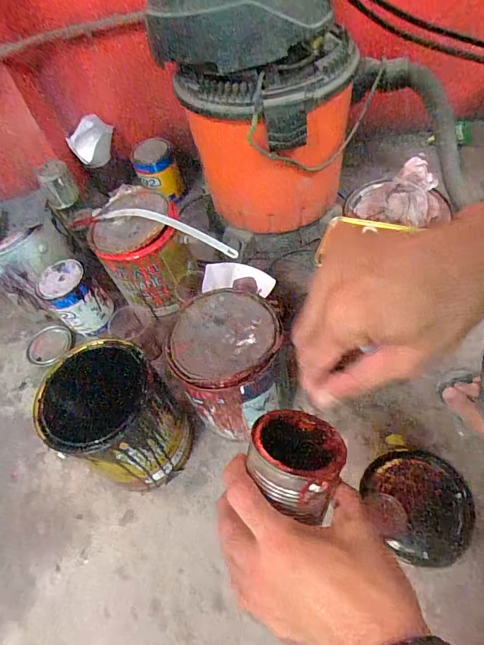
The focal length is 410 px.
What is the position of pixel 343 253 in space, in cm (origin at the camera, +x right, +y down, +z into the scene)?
(6.1, -4.1, 24.2)

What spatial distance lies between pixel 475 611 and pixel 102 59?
110.7 centimetres

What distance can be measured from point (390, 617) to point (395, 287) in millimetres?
184

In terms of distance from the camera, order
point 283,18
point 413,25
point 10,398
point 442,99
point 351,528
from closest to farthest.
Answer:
1. point 351,528
2. point 283,18
3. point 413,25
4. point 10,398
5. point 442,99

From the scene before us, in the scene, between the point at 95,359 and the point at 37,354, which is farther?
the point at 37,354

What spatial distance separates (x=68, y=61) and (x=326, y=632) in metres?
1.020

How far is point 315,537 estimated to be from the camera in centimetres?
27.0

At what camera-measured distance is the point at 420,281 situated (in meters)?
0.221

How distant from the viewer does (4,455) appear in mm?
680

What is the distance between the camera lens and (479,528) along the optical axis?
0.543 m

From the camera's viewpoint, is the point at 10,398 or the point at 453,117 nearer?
the point at 10,398

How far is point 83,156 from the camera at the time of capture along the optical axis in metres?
0.927

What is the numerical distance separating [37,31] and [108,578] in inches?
38.43

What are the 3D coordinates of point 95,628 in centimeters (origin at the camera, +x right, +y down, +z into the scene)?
(-19.0, 39.7, 52.6)

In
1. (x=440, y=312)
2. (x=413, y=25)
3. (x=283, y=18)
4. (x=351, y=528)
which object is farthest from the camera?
(x=413, y=25)

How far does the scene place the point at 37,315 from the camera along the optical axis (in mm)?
839

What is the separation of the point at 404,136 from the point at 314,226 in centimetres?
34.6

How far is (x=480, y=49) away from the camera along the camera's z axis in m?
0.617

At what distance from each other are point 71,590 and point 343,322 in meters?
0.569

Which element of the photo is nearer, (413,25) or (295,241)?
(413,25)

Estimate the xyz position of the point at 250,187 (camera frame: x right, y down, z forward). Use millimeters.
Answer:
(16, -247, 740)

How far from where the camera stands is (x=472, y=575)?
1.688 feet

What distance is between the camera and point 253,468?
307mm
